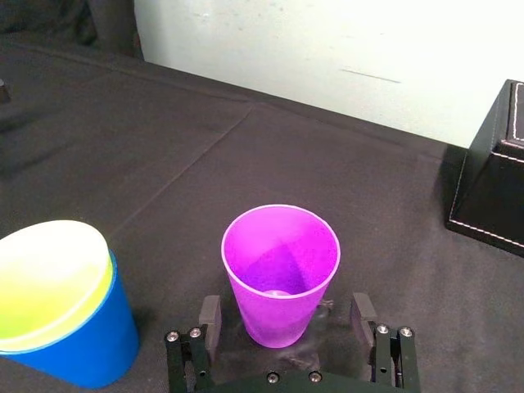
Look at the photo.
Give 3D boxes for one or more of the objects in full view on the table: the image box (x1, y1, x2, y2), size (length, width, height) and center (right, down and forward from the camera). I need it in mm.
1. purple plastic cup: [222, 205, 341, 348], [63, 61, 85], [9, 56, 201] mm

